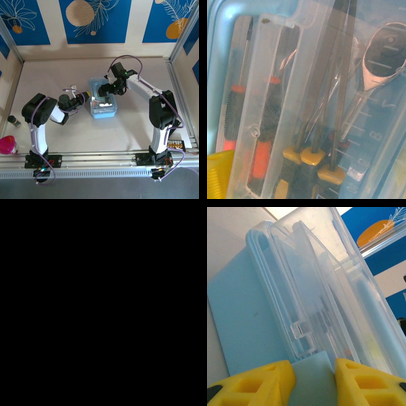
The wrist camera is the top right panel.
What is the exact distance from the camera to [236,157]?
0.090 meters

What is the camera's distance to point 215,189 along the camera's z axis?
0.239 ft

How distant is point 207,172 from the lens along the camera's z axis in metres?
0.069

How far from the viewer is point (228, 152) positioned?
0.284ft
